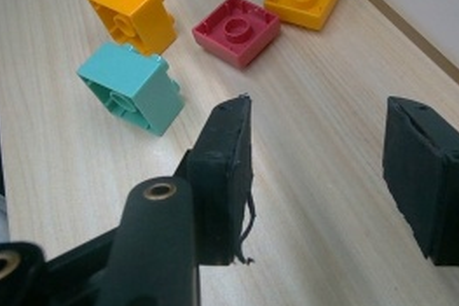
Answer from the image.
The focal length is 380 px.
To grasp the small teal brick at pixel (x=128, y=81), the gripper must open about 4 cm.
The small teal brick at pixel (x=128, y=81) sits 15 cm from the camera.
